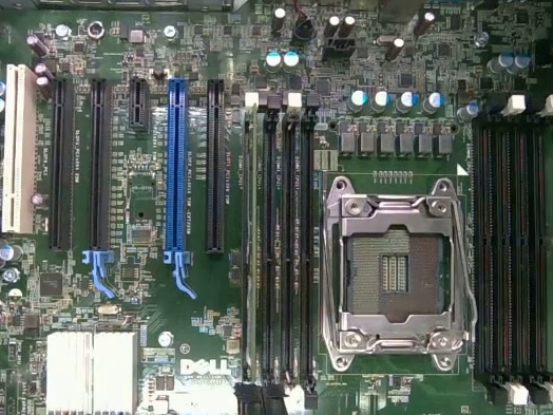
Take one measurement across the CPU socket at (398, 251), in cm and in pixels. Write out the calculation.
Real span ~ 8.3 cm
Opposite edges: (398, 195), (398, 353)
Span in pixels = 353 - 195 = 158 px
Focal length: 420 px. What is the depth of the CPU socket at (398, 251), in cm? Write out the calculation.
Distance from the camera = focal length * real span / span in pixels = 420 * 8.3 / 158 = 22.1 cm
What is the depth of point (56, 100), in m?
0.22
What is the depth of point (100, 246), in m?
0.22
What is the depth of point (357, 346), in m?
0.22
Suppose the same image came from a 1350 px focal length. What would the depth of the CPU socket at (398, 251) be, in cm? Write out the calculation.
Distance from the camera = focal length * real span / span in pixels = 1350 * 8.3 / 158 = 70.9 cm
